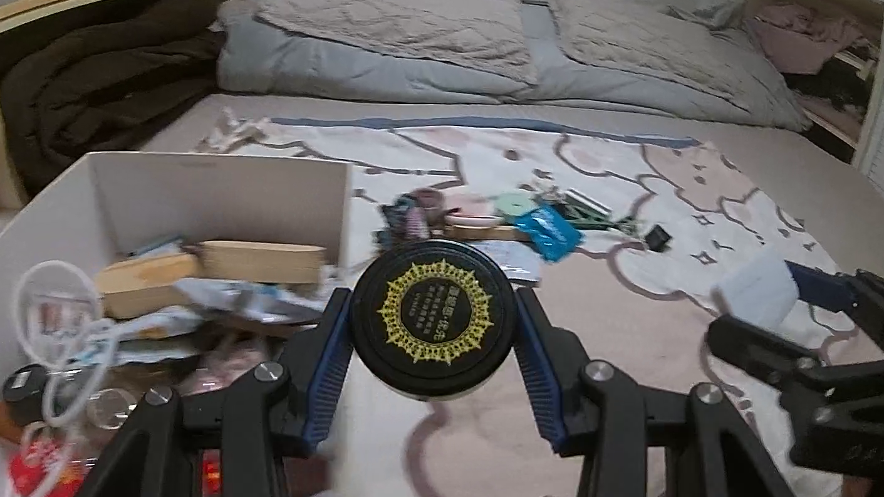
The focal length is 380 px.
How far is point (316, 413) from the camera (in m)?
0.070
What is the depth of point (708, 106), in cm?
88.0
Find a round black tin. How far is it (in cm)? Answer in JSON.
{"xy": [432, 318], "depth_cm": 10.2}
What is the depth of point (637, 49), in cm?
89.6
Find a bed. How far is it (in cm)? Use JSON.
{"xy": [695, 350], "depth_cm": 26.2}
